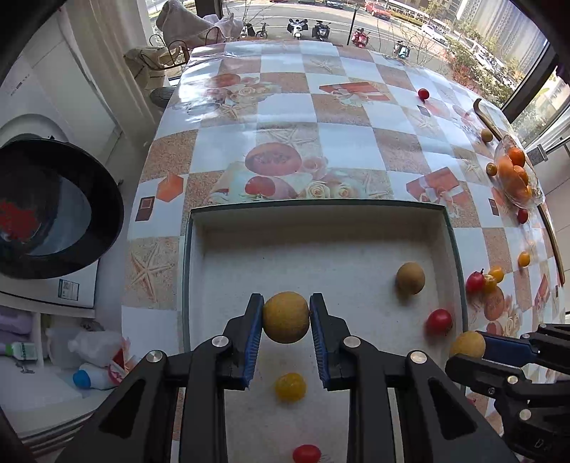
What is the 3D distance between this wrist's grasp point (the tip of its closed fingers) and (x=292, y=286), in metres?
0.033

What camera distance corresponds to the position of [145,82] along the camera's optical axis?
0.503 m

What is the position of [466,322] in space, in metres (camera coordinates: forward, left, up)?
(0.126, -0.145, -0.064)

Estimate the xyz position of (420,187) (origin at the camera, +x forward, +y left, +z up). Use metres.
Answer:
(0.200, -0.143, 0.060)

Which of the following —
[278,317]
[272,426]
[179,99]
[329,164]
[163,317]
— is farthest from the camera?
[179,99]

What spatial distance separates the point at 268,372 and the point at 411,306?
0.421 feet

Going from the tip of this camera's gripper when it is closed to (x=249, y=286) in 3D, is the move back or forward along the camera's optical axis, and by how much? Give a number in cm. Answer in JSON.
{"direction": "forward", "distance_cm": 3.1}

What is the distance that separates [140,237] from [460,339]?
0.875 feet

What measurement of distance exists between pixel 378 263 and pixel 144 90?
3.233 feet

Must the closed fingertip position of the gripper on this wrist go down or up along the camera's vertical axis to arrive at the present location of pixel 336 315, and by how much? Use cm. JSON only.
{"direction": "down", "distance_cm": 2.0}

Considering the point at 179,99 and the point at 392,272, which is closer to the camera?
the point at 392,272

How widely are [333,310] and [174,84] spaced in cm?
117.4

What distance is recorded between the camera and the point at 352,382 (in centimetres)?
6.6

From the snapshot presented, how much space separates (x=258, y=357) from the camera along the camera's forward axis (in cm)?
14.6

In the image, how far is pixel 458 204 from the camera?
0.650ft

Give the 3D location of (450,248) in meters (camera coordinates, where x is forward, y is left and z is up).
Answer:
(0.149, -0.139, -0.005)

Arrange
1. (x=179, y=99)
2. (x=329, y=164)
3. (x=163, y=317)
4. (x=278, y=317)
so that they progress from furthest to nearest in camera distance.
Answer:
(x=179, y=99), (x=329, y=164), (x=163, y=317), (x=278, y=317)

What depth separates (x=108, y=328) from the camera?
23.94 inches

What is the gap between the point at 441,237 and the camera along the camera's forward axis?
0.162 metres

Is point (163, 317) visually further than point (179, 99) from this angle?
No

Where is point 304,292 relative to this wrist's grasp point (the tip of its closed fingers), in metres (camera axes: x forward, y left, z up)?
(0.031, -0.013, -0.002)

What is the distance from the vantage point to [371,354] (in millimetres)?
70

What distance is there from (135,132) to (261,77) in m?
0.916

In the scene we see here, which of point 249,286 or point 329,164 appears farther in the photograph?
point 329,164

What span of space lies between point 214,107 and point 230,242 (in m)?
0.179

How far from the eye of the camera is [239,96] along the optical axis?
0.230 metres

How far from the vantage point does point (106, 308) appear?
2.065 feet
